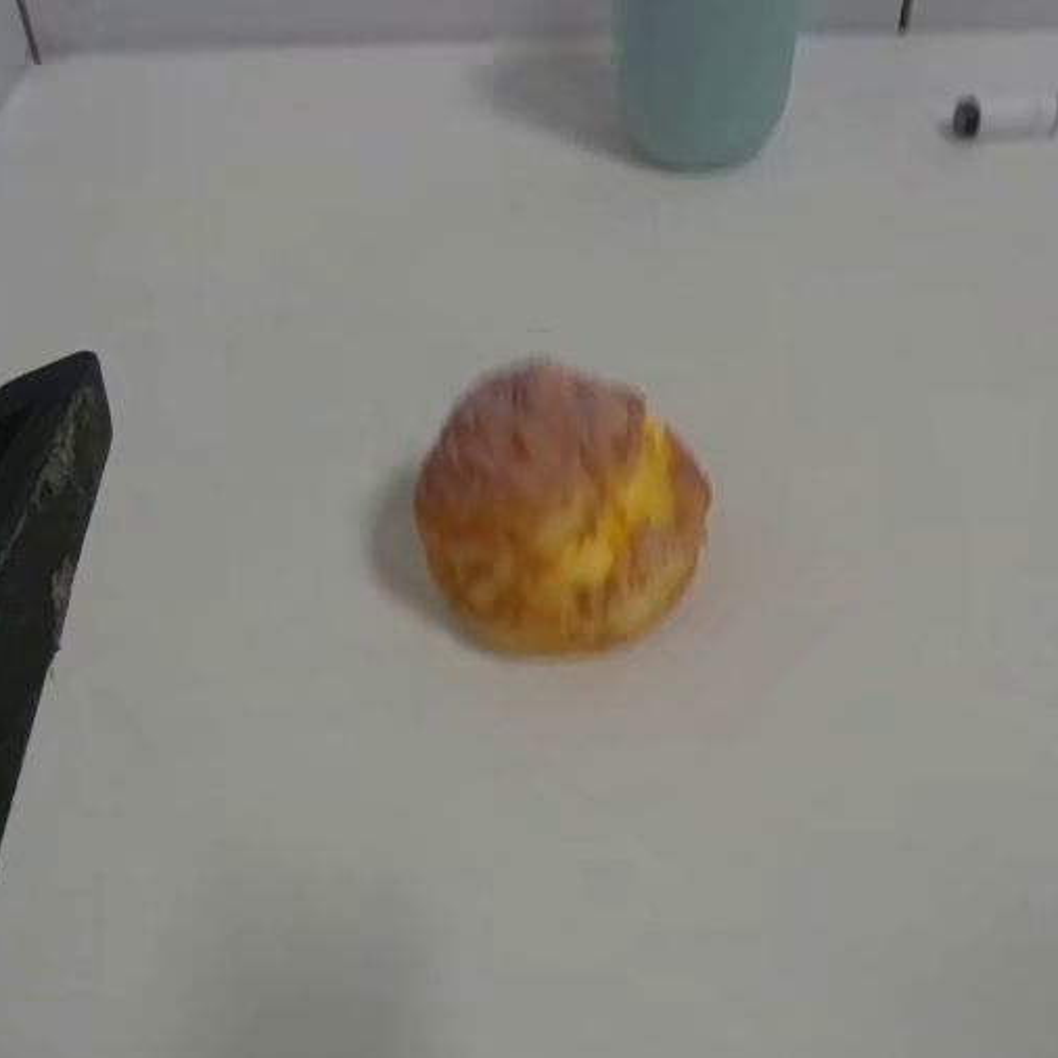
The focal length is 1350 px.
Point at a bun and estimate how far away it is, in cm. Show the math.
Pixel: (559, 532)
Opposite edges: (419, 470), (699, 564)
Apparent span = √((699 − 419)² + (564 − 470)²) = 295 px
Actual span ≈ 7.7 cm
Depth = focal length × actual span ÷ apparent span = 1350 × 7.7 ÷ 295 = 35.2 cm
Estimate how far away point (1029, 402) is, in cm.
42.3
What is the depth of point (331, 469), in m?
0.418
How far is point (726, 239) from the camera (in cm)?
49.7
